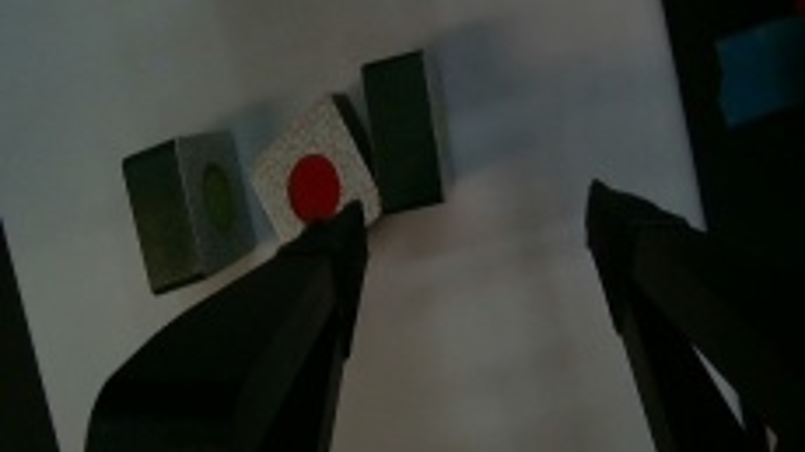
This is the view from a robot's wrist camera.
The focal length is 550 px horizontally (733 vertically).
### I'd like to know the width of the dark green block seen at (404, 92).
around 2.2 cm

